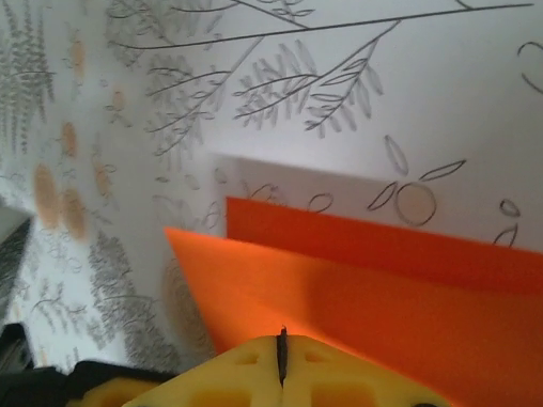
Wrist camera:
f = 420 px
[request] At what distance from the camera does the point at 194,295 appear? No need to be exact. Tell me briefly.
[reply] Somewhere near 0.15 m.
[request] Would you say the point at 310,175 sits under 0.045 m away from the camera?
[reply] no
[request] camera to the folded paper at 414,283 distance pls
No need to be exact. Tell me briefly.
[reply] Somewhere near 0.09 m.
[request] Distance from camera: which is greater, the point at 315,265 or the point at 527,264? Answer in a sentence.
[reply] The point at 315,265 lies farther out.
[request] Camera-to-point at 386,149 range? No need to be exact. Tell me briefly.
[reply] About 0.09 m from the camera.
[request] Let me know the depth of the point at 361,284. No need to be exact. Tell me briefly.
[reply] Maybe 0.10 m.
